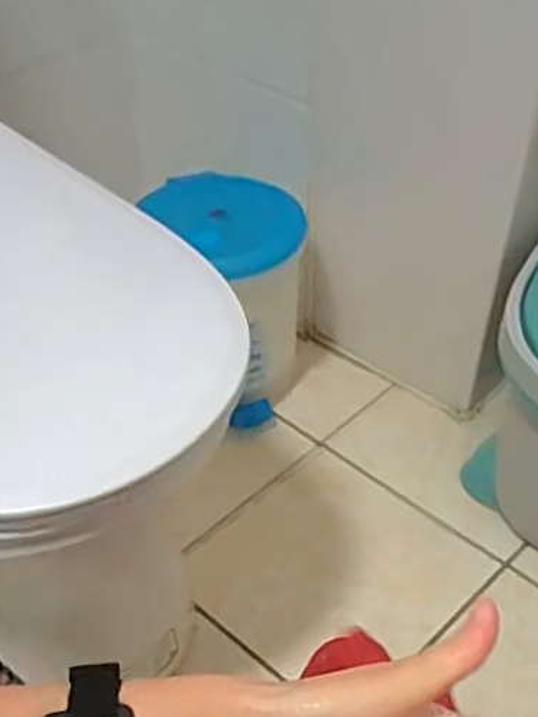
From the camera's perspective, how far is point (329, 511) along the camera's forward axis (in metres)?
1.07

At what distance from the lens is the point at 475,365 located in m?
1.21

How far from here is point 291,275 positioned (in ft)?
3.63

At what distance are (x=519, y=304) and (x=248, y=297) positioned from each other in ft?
1.13

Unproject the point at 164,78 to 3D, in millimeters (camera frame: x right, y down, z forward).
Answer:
(-180, -459, 1547)

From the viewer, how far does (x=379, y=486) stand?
1.08 meters

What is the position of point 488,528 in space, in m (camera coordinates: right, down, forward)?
(0.280, 0.219, 1.020)

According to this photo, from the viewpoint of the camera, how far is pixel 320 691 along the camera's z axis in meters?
0.31

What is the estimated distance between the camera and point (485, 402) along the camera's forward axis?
1.21m

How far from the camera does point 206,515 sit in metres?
1.06

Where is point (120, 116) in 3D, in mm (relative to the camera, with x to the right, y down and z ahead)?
(-270, -419, 1622)

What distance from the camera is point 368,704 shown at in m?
0.30

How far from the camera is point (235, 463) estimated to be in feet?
3.67
